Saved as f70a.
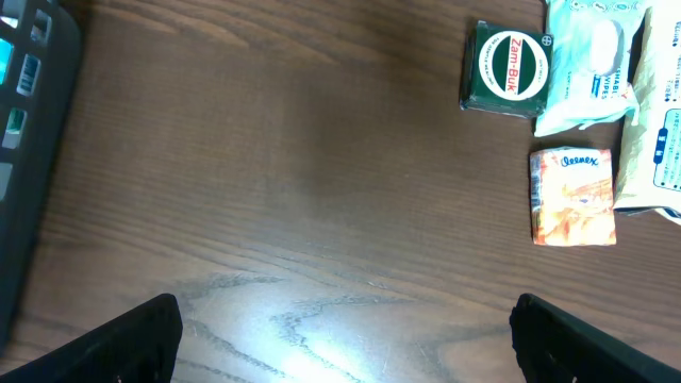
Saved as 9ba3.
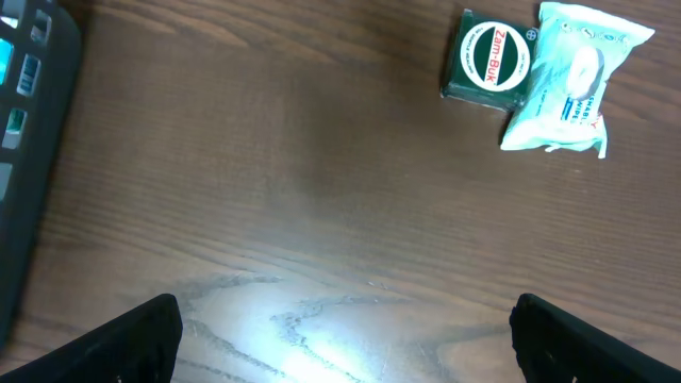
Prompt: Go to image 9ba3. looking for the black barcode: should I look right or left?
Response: Left.

